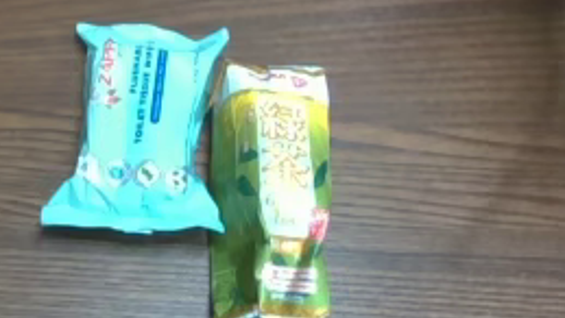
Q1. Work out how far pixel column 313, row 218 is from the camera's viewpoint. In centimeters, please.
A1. 32.3 cm

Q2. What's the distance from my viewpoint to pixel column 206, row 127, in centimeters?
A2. 38.4 cm

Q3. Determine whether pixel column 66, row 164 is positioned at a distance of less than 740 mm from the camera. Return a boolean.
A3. True

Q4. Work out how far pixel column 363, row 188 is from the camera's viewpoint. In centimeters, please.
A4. 39.1 cm

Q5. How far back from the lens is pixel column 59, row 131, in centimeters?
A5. 36.6 cm

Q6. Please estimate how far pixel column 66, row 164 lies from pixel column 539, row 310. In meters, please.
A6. 0.251 m

